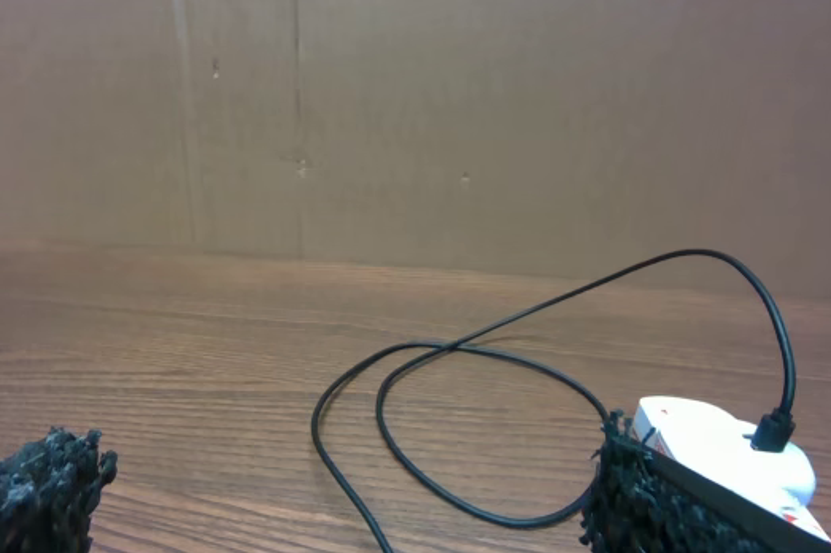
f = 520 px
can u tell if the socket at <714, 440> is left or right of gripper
Right, that's it.
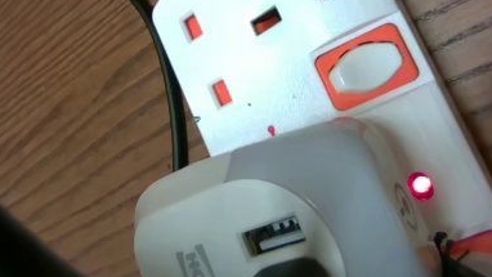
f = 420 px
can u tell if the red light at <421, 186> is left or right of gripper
Right, that's it.
